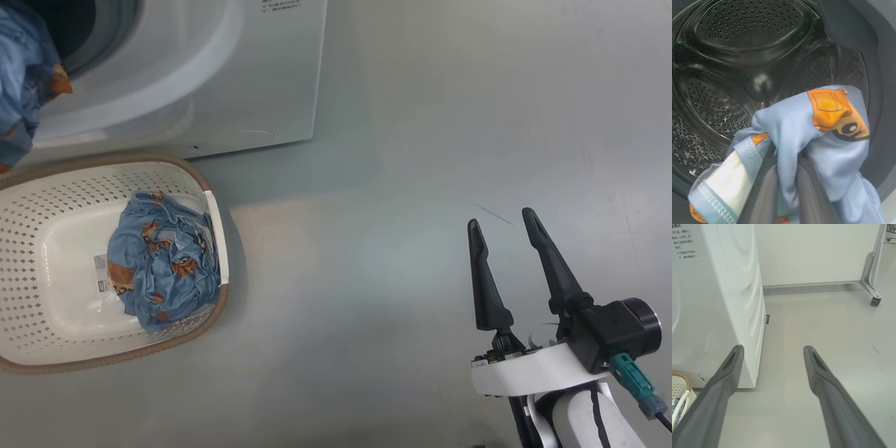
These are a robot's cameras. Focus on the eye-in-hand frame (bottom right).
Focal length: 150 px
- Say how far the machine at (709, 302) is from the caster at (875, 301). Report lengths in meters. Leave out the unit.
= 0.902
- is the machine at (709, 302) nearer to camera compared to the caster at (875, 301)
(yes/no)
= yes
- closer one? the spot at pixel (768, 348) / the spot at pixel (860, 263)
= spot at pixel (768, 348)
- Depth of the spot at pixel (694, 385) from the viewer? Report lengths in meters. Leave out the unit.
= 0.480
- What is the depth value of the white partition at (817, 252)? Report lengths in meters. Leave out the unit.
= 0.892
